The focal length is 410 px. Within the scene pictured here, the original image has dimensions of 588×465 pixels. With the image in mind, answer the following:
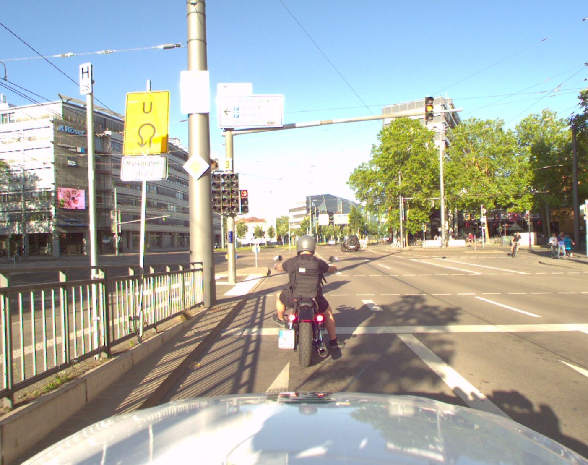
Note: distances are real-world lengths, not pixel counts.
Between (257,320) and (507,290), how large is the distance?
7.71 metres

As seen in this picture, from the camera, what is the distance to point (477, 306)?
8.97 m

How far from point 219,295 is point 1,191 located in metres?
73.4

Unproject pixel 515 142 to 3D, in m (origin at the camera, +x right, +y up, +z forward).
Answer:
(33.77, 13.47, 62.31)

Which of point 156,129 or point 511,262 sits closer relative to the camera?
point 156,129

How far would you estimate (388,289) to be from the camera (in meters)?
12.1

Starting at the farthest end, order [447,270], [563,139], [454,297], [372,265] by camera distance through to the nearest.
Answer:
[563,139] → [372,265] → [447,270] → [454,297]

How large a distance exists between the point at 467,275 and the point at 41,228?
224ft

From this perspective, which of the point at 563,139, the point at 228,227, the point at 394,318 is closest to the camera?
the point at 394,318

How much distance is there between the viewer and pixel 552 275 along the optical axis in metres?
15.9

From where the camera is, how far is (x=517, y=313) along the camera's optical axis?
8021 mm

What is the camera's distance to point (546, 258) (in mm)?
25685

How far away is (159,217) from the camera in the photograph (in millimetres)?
70212

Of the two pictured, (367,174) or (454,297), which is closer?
(454,297)

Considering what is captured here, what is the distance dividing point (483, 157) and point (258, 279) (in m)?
54.7

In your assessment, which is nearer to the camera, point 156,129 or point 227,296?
point 156,129

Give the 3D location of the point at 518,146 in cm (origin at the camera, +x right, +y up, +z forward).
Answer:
(3551, 1333, 6454)

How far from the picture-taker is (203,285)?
857 centimetres

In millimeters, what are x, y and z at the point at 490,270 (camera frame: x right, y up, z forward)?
(8958, -1712, 18570)

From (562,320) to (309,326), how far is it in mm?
5424

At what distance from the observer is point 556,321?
7.27 metres

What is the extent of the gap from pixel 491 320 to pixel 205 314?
529 centimetres

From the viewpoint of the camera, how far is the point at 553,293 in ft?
35.4
